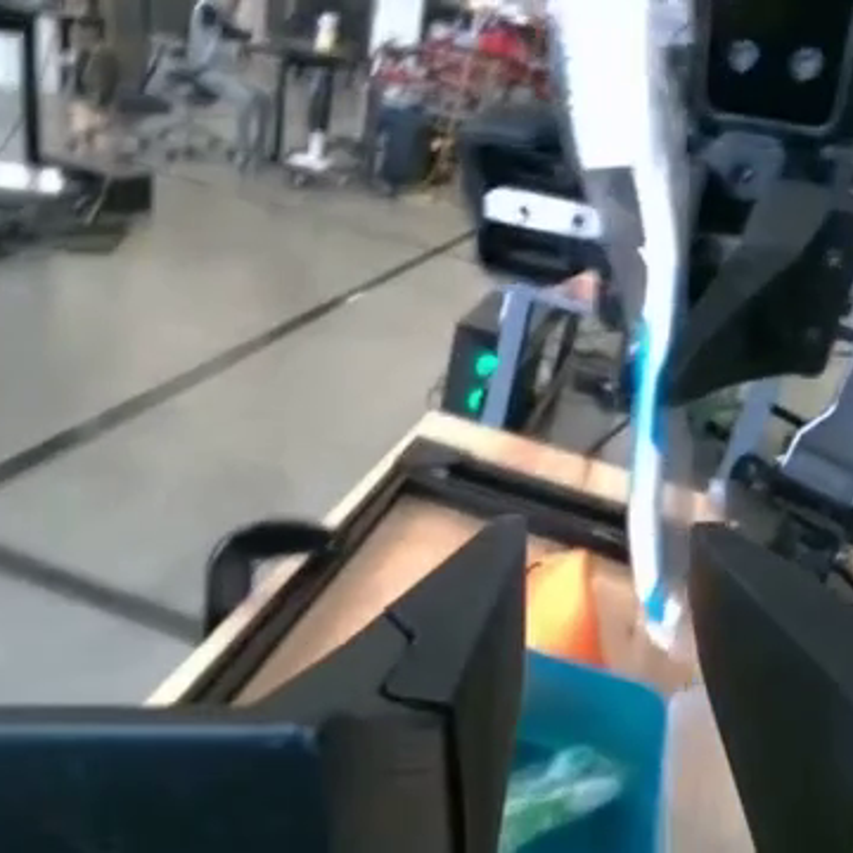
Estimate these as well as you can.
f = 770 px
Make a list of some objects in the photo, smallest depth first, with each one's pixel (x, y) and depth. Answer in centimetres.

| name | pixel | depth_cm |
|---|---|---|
| green plastic package | [574, 783] | 42.2 |
| blue plastic bin | [565, 702] | 47.1 |
| orange object | [562, 617] | 51.6 |
| black computer tower | [472, 363] | 223.2 |

